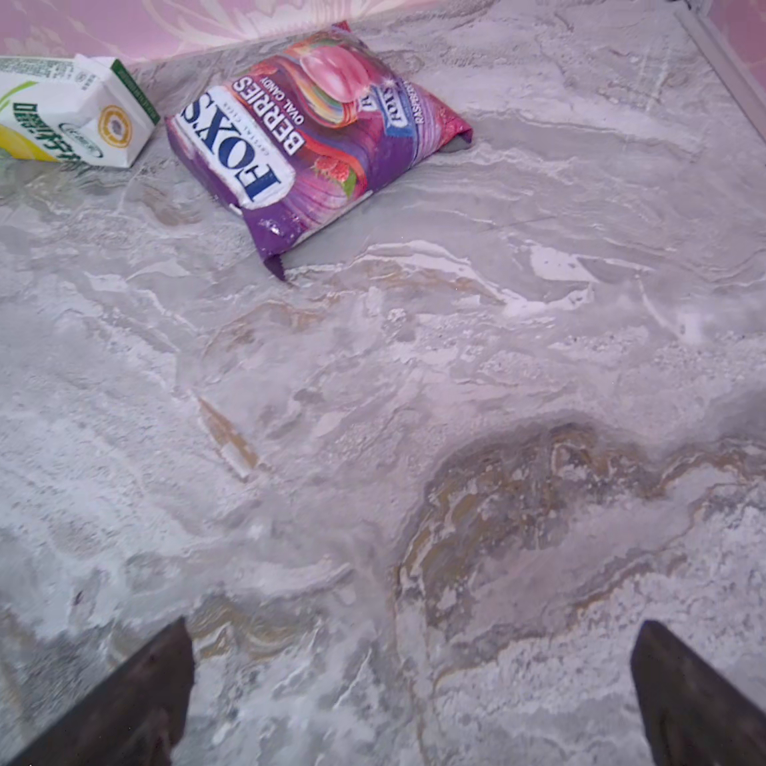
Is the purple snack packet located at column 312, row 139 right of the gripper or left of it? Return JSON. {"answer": "left"}
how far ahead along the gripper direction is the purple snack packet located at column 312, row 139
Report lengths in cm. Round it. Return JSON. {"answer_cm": 22}
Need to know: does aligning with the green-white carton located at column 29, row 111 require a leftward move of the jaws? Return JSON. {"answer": true}
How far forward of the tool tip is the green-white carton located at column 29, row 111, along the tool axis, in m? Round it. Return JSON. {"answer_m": 0.25}
